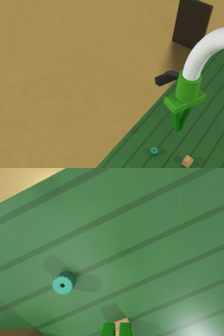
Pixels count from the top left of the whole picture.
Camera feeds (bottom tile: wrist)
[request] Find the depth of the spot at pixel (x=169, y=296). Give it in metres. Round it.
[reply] 0.23 metres
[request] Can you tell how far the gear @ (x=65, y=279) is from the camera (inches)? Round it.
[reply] 8 inches
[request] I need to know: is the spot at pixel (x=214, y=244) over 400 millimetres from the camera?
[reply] no
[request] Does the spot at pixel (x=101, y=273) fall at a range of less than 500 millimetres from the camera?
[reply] yes
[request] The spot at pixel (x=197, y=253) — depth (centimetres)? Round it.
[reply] 21 centimetres
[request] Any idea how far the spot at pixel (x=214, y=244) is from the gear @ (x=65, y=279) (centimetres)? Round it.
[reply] 20 centimetres
